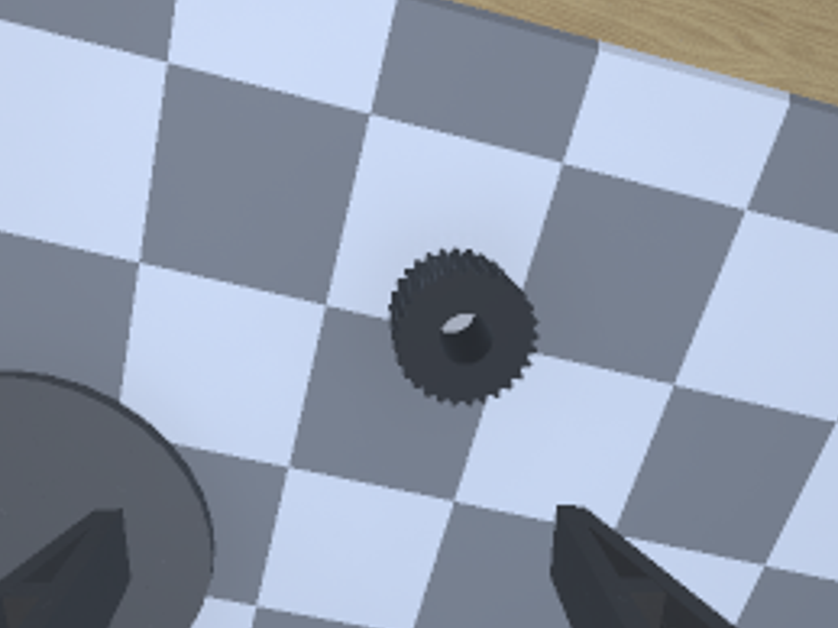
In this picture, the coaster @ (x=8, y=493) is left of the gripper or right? left
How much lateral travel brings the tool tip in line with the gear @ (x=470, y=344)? right by 1.0 in
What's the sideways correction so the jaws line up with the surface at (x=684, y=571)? right by 3.4 in
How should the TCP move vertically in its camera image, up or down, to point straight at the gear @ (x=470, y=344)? up
